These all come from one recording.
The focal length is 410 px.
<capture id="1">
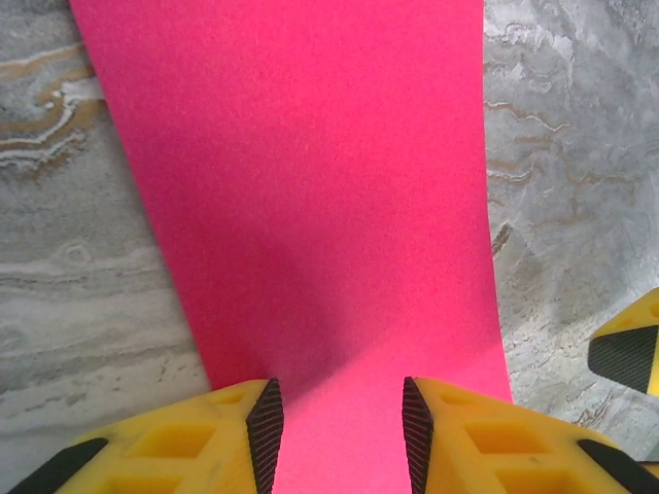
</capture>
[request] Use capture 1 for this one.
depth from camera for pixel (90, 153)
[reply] 67 millimetres
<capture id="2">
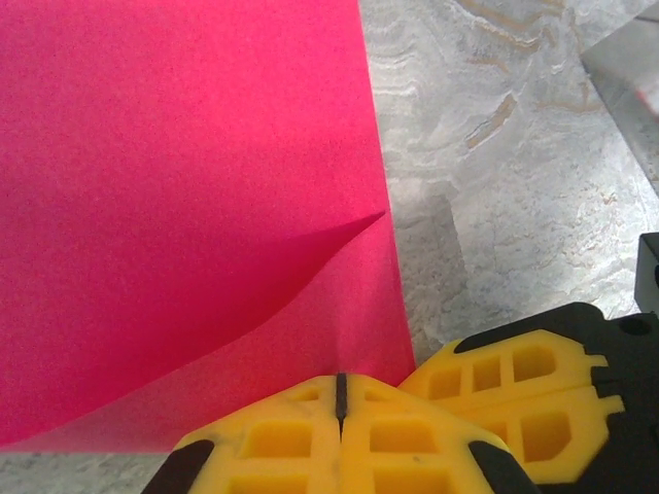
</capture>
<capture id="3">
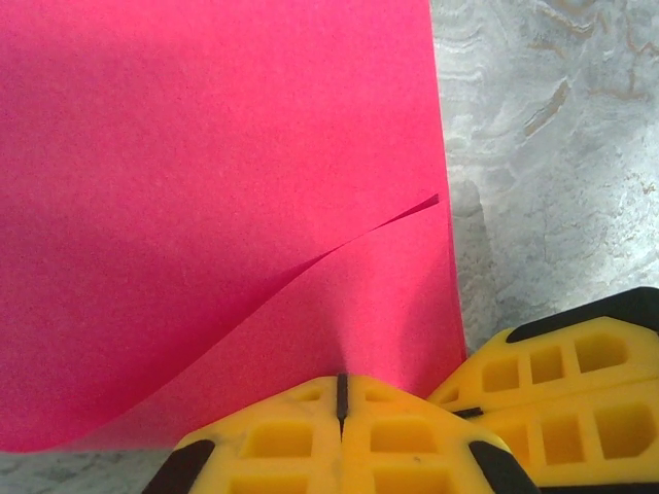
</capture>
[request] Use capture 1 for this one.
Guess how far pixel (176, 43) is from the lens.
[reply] 71 millimetres
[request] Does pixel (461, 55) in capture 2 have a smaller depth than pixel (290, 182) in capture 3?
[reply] No
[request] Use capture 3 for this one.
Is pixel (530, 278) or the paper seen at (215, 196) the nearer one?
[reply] The paper seen at (215, 196)
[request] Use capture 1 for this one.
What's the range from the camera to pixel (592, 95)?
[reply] 152 millimetres
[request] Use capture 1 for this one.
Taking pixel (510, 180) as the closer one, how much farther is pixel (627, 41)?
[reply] 28 millimetres
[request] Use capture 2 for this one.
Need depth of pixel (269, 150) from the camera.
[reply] 82 millimetres
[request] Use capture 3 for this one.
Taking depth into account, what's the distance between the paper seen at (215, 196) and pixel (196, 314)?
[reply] 21 millimetres
